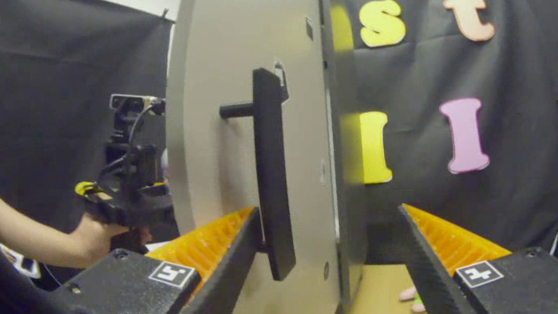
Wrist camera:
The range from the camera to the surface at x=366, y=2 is 73.1 cm.
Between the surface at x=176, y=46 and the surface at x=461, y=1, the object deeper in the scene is the surface at x=461, y=1.
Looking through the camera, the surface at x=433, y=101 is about 63.7 cm away.
